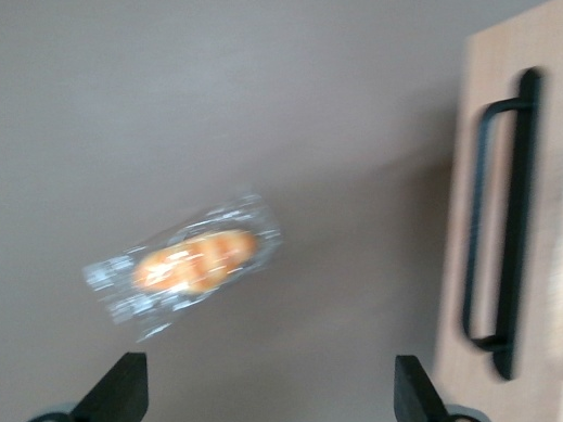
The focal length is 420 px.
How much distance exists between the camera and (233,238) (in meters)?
0.47

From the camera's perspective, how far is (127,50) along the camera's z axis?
17.44 inches

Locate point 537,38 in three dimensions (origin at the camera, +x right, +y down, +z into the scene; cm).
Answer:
(14.7, -9.9, 23.2)

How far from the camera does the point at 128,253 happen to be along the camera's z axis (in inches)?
18.67

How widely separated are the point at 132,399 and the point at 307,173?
0.38 meters

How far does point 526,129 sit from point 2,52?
0.48 m

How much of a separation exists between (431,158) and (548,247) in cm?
30.0

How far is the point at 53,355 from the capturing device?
48.3cm

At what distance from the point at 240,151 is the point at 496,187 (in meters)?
0.28

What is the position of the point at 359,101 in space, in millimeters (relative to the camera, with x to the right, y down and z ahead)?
(91, -127, 483)

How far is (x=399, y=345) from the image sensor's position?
1.770 feet

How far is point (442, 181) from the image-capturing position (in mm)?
512

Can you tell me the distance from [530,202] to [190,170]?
0.34 m

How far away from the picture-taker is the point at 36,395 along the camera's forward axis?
487 mm

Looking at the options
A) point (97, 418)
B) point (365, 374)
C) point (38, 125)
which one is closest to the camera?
point (97, 418)

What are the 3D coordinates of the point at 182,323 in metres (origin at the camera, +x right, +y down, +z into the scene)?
(-0.113, 0.130, 0.492)

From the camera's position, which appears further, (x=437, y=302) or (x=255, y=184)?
(x=437, y=302)

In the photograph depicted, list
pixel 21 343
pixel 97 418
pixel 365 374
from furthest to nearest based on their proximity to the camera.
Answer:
pixel 365 374 → pixel 21 343 → pixel 97 418

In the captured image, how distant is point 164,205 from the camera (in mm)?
473

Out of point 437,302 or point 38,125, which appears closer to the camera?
point 38,125

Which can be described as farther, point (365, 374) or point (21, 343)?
point (365, 374)

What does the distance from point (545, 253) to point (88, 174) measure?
0.43 m

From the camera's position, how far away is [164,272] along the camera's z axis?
17.99 inches
